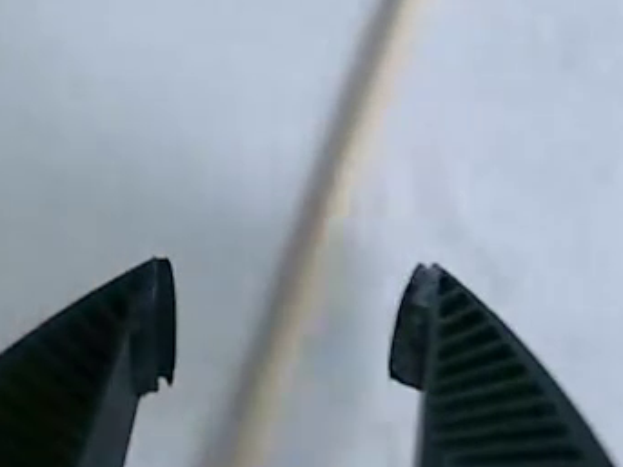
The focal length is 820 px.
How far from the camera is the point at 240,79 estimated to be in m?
0.14

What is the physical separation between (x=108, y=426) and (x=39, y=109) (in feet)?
0.21

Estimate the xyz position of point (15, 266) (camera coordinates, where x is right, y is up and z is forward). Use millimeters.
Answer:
(-53, -6, 142)

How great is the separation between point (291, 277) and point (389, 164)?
2.6cm

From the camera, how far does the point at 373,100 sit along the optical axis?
0.14 metres

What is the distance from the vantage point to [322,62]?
0.466 ft

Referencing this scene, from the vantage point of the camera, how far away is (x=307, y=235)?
142mm

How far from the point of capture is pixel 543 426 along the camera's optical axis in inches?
3.93

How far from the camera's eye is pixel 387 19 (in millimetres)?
142

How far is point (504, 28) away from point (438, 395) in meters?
0.07

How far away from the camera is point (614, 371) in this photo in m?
0.14

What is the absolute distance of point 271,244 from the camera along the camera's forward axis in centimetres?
14.2

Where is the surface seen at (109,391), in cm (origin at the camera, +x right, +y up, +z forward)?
(-2.6, -2.0, 10.4)

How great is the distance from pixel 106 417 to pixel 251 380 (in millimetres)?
42

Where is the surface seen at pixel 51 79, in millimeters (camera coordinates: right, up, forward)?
(-47, 28, 143)

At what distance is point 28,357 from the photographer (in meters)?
0.11
